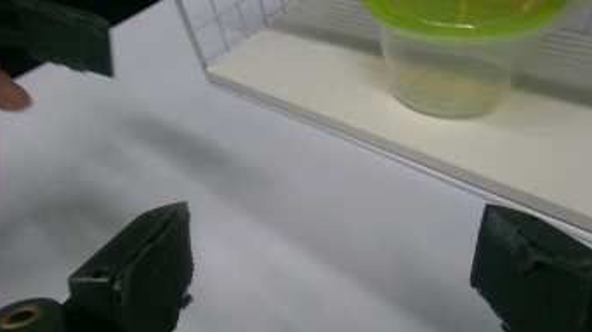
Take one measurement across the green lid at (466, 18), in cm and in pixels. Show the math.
Real span ≈ 8.0 cm
Edges: (377, 18), (552, 18)
Apparent span = 552 − 377 = 175 px
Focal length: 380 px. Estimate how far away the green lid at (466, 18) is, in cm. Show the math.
Distance from the camera = focal length × real span / apparent span = 380 × 8.0 / 175 = 17.4 cm
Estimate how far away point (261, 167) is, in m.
0.252
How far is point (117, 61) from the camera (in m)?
0.390
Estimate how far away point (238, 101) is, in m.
0.306
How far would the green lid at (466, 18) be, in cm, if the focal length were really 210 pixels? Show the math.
Distance from the camera = focal length × real span / apparent span = 210 × 8.0 / 175 = 9.6 cm
